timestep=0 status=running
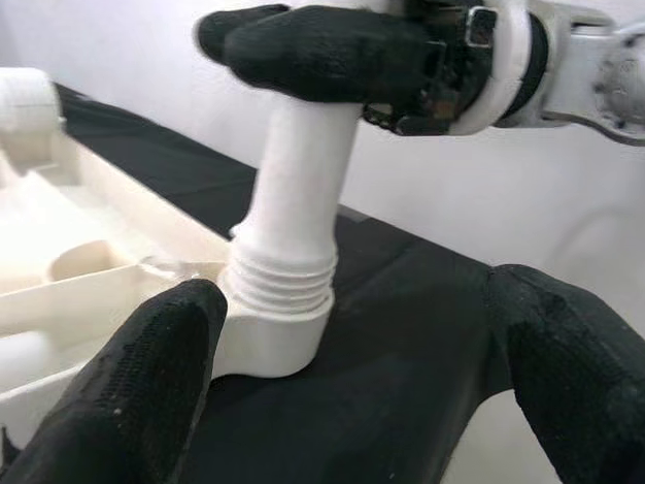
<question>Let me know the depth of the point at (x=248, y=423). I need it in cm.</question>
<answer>About 19.4 cm.</answer>
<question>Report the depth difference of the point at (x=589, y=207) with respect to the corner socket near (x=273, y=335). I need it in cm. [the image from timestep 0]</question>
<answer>About 15.1 cm.</answer>
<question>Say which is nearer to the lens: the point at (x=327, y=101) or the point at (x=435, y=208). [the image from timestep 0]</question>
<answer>The point at (x=327, y=101).</answer>
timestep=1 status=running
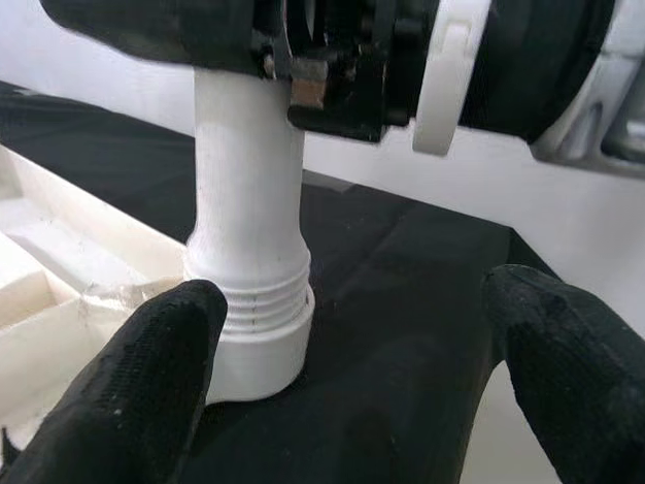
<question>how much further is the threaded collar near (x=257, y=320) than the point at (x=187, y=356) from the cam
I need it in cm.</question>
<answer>About 8.5 cm.</answer>
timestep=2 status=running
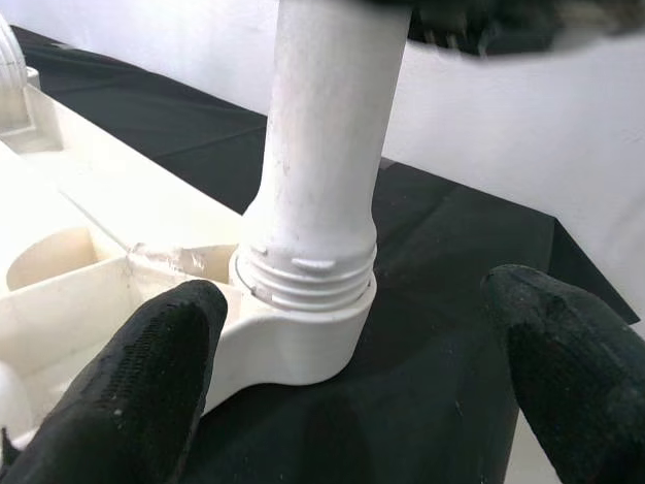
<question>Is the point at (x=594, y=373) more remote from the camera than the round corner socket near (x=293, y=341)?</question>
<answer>No.</answer>
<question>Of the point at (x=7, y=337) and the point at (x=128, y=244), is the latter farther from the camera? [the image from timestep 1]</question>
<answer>Yes.</answer>
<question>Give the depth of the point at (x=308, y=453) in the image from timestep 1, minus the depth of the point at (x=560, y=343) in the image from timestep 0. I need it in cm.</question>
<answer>10.3 cm.</answer>
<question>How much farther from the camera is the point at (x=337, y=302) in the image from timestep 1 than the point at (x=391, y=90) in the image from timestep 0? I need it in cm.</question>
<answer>12.1 cm.</answer>
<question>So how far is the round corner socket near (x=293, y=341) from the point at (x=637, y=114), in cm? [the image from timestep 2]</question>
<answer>About 30.4 cm.</answer>
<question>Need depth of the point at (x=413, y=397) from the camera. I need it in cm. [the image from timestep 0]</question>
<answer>About 23.2 cm.</answer>
